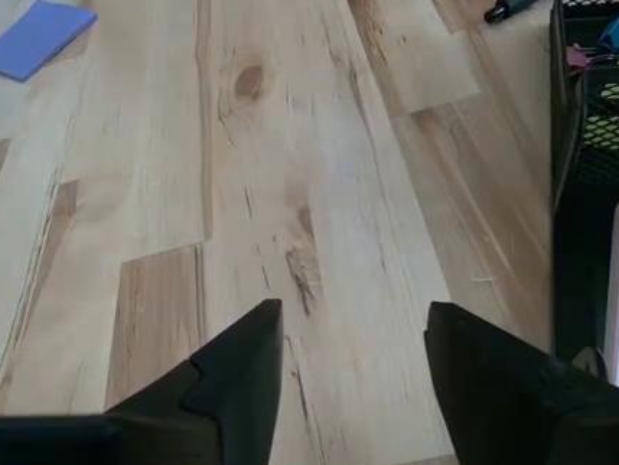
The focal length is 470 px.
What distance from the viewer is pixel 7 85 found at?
33.3 centimetres

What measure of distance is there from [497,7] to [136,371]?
240 mm

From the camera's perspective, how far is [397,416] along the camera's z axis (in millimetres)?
146

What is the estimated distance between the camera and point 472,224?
17.8 centimetres

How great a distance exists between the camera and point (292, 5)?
0.300m

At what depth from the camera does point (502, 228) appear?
174 mm

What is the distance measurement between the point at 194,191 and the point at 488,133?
13.5cm

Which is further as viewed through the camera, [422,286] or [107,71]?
[107,71]

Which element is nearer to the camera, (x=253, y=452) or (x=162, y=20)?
(x=253, y=452)

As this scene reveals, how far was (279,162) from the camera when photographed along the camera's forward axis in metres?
0.222

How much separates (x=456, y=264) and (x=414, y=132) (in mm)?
71

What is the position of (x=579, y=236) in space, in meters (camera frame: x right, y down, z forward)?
(0.093, 0.001, 0.161)

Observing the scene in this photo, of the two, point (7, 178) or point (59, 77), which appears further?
point (59, 77)

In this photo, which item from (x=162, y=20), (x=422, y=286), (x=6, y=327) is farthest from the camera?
(x=162, y=20)

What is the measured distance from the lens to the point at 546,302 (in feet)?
0.506

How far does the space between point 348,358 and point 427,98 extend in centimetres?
13.0

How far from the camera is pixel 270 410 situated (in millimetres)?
90

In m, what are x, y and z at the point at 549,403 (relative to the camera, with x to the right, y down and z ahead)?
(0.031, 0.022, 0.060)

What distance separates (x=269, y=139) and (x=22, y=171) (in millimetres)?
149

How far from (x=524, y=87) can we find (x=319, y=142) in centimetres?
9.5

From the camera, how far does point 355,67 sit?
0.248 meters

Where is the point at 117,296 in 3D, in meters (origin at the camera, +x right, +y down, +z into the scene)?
(-0.081, 0.027, 0.201)

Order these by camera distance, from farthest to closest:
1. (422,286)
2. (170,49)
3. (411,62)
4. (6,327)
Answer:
(170,49) > (411,62) > (6,327) > (422,286)
